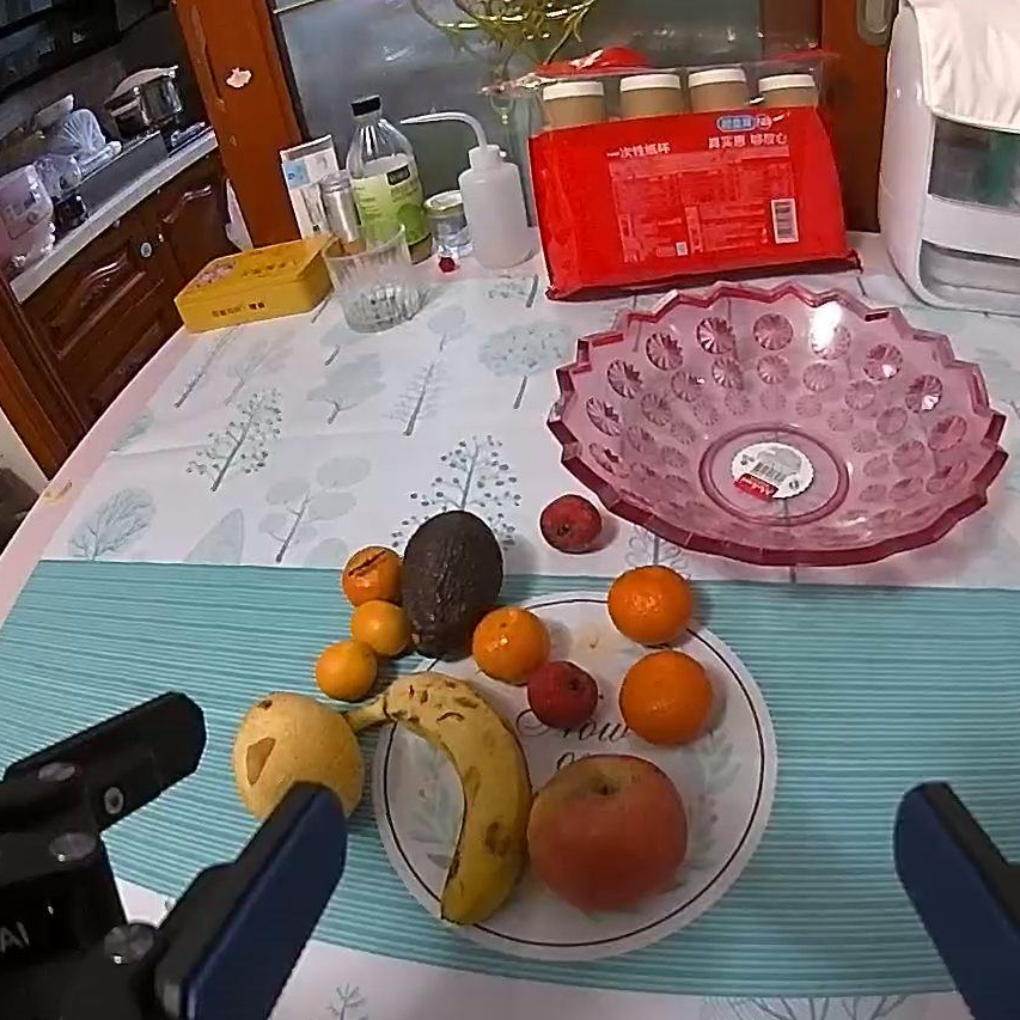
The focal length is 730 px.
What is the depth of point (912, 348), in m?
0.464
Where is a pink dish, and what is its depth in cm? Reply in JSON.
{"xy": [767, 427], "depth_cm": 50.3}
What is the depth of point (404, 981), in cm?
29.0
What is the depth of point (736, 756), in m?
0.352
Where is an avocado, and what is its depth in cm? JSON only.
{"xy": [453, 562], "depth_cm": 38.1}
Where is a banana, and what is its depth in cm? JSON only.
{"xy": [447, 713], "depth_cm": 34.6}
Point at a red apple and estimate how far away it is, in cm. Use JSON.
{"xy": [606, 820], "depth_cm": 28.1}
